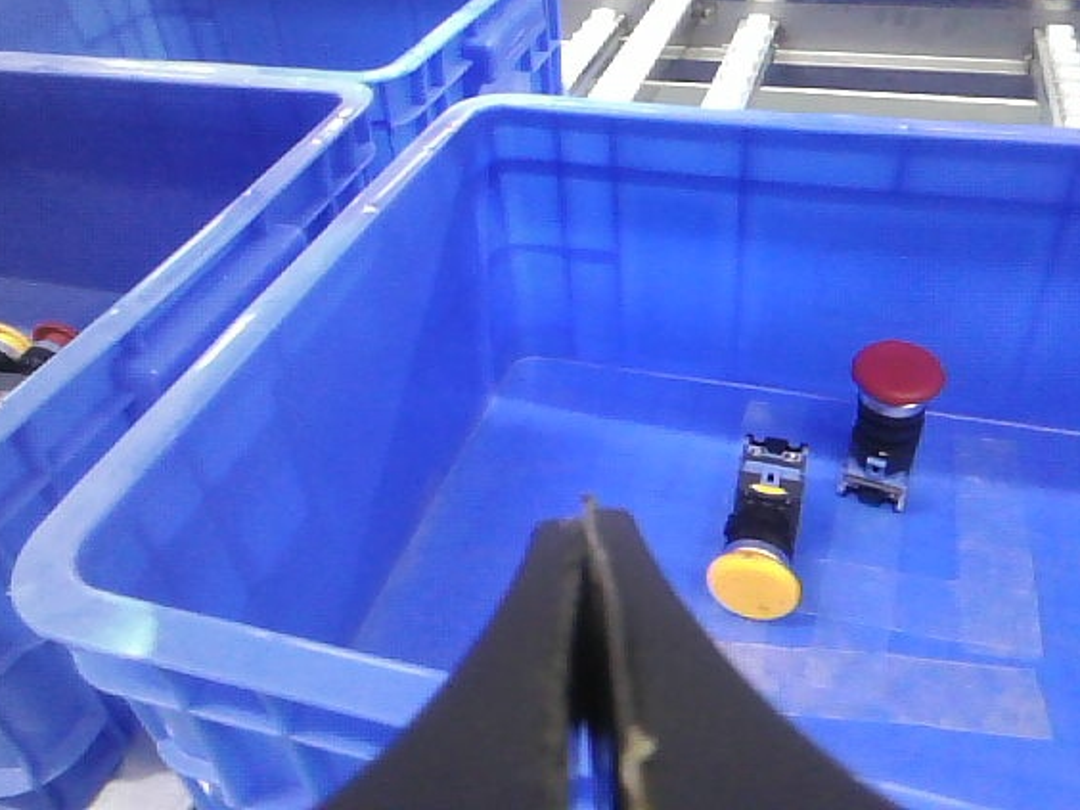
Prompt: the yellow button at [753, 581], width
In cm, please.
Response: 3.9 centimetres.

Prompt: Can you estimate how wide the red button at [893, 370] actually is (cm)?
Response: 3.9 centimetres.

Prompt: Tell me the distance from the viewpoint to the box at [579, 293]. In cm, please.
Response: 51.4 centimetres.

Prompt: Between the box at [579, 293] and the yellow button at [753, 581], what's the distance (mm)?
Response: 186 millimetres.

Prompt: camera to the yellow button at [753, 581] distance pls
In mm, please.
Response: 396 millimetres.

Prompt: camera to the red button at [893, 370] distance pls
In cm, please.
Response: 41.2 centimetres.

